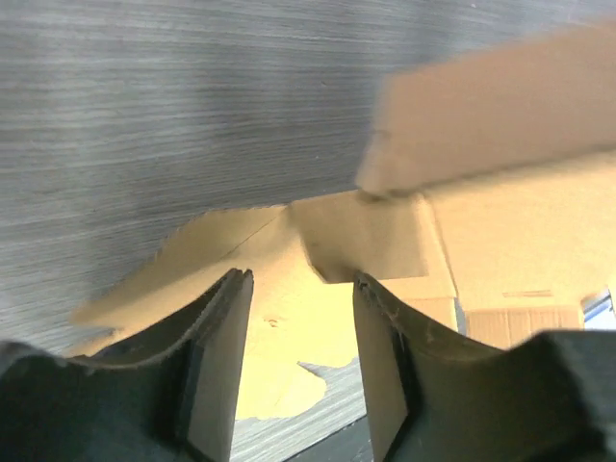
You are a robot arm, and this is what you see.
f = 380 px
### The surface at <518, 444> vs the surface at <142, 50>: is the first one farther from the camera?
no

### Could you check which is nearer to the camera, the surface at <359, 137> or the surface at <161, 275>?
the surface at <161, 275>

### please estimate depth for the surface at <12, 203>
7.2 inches

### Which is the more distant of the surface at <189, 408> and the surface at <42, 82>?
the surface at <42, 82>

